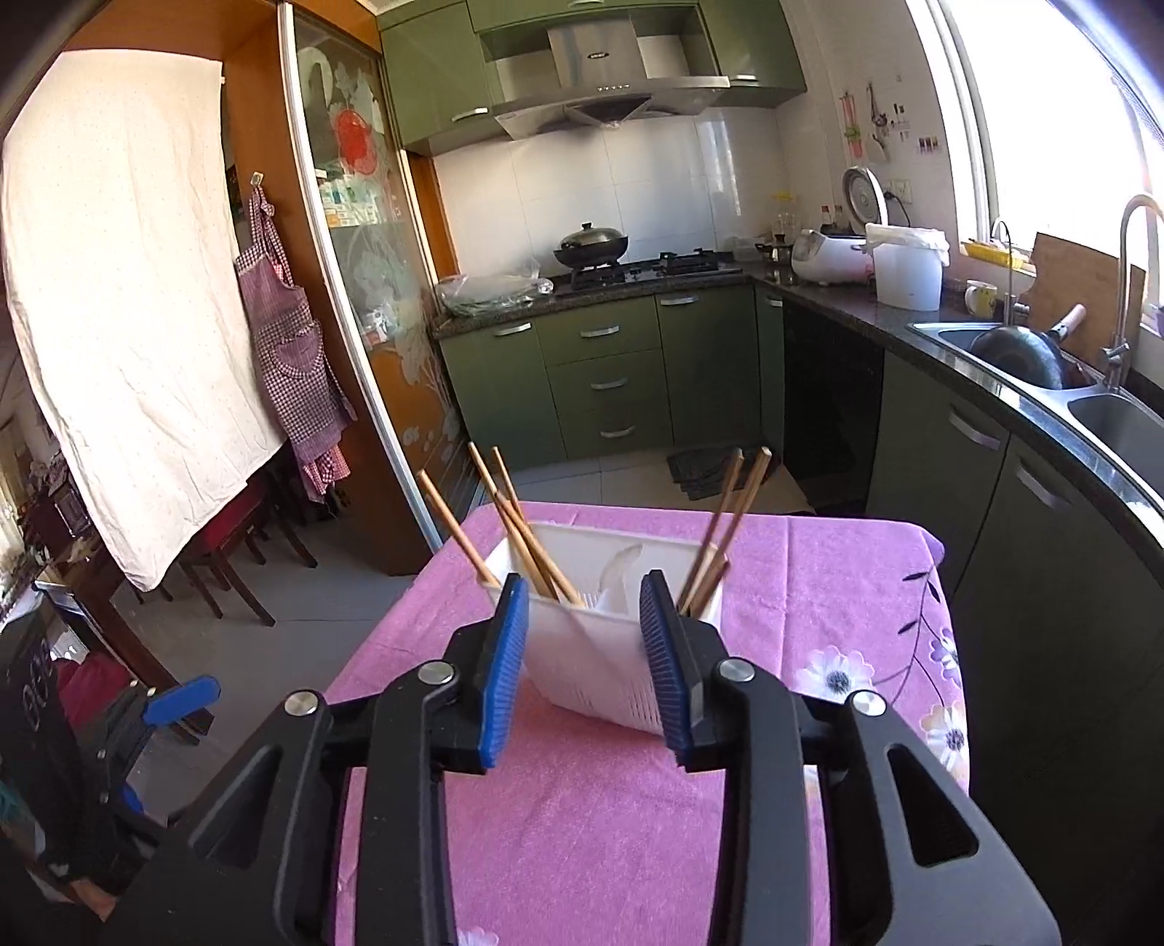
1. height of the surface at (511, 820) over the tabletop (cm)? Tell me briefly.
Its height is 0.0 centimeters.
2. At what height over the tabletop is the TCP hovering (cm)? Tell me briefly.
The drop is 23.6 centimeters.
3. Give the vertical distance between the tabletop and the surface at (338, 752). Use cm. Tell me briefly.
It's 26.7 centimeters up.
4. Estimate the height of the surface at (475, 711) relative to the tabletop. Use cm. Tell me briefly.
Its height is 26.4 centimeters.
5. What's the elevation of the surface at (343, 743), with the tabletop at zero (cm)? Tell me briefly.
It's 26.9 centimeters up.
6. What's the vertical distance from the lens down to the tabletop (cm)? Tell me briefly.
It's 33.4 centimeters up.
